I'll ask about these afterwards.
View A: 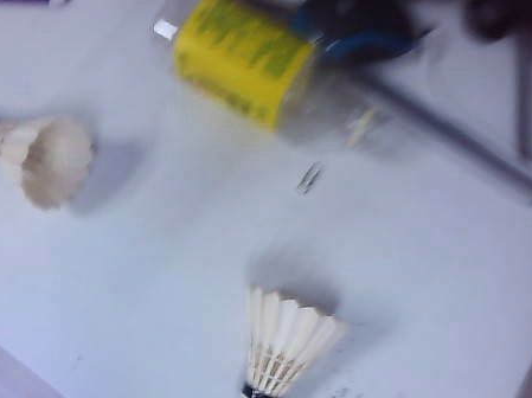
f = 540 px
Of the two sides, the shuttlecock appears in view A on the left.
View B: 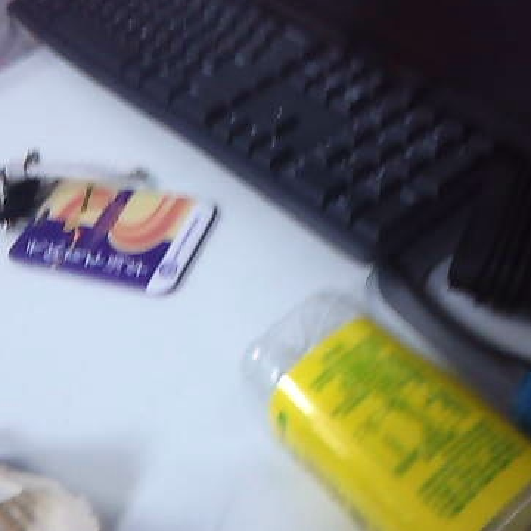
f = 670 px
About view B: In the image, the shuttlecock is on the left.
